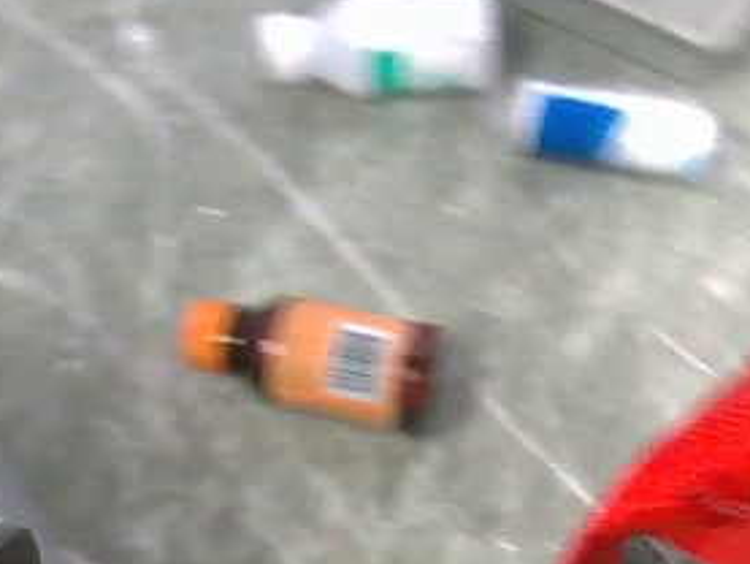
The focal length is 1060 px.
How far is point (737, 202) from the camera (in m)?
0.470
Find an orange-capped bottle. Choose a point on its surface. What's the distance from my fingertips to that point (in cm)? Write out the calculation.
Where the fingertips would meet: at (376, 561), depth: about 14.9 cm
Orange-capped bottle: at (326, 359), depth: about 40.3 cm
Forward = object depth - fingertip depth = 40.3 - 14.9 = 25.4 cm
Right of the fingertips: about -1.7 cm
Down from the fingertips: about -4.5 cm
Straight-line distance = sqrt(forward^2 + right^2 + down^2) = sqrt(25.4^2 + (-1.7)^2 + (-4.5)^2) = 25.9 cm
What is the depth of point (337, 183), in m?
0.480
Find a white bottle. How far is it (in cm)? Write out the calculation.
Position in the image: (399, 39)
Opposite edges: (258, 48), (499, 35)
Size in the image = sqrt((499 - 258)^2 + (48 - 35)^2) = 241 px
Physical size: about 10.6 cm
Depth = focal length * physical size / size in the image = 1060 * 10.6 / 241 = 46.6 cm
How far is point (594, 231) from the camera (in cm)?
46.7
